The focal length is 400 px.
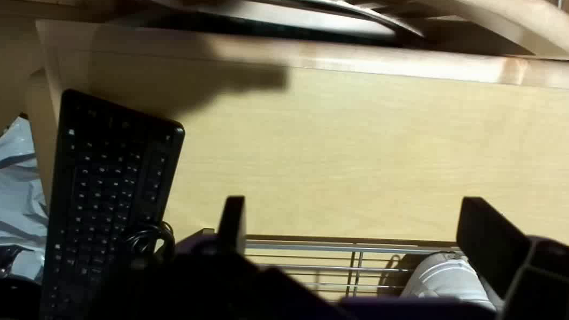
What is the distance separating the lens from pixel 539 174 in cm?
50.8

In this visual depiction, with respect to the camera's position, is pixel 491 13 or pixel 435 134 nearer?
pixel 491 13

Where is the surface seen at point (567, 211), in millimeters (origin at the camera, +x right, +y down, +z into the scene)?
(375, 69, 533)

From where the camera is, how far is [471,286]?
50.1 centimetres

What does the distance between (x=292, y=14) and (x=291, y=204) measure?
0.238m

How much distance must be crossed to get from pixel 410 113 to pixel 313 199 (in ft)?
0.531

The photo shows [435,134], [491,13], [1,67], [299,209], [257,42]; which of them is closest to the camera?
[491,13]

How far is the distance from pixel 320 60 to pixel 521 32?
194 millimetres

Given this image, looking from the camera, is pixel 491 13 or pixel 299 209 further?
pixel 299 209

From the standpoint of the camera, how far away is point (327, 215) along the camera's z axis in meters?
0.535

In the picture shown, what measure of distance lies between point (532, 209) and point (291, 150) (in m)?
0.331

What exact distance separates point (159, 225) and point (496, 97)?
44.1 cm

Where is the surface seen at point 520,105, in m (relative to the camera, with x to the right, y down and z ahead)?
(0.274, -0.063, 0.468)

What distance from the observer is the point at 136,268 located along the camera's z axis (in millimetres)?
103

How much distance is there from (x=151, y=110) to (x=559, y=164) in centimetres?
50.8

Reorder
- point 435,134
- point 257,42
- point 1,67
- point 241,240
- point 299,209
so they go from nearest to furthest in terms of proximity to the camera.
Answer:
1. point 241,240
2. point 257,42
3. point 435,134
4. point 299,209
5. point 1,67

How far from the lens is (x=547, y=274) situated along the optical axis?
0.320 ft

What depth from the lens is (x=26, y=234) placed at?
1.889 ft

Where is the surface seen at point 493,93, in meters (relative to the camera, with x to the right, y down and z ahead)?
(0.240, -0.076, 0.461)

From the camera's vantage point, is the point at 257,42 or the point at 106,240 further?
the point at 106,240

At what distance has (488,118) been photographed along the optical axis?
18.72 inches

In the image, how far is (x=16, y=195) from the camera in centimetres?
59.9

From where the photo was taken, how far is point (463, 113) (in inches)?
18.59
